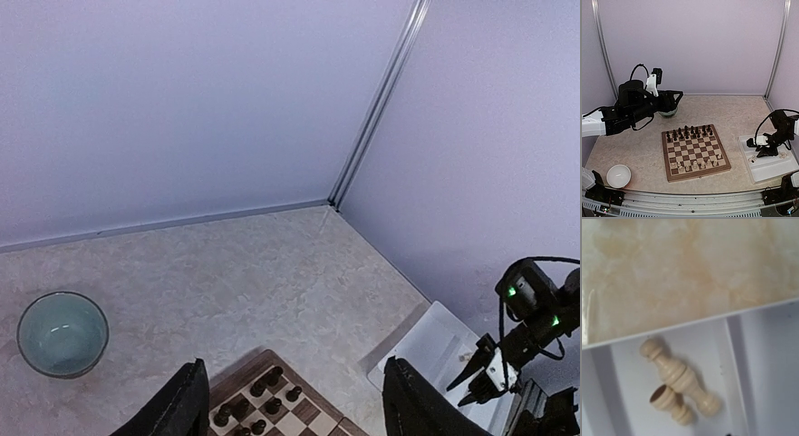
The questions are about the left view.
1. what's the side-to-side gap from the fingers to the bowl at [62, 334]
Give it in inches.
For the bowl at [62, 334]: 11.6 in left.
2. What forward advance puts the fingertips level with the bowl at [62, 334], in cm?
That'd be 16.3 cm.
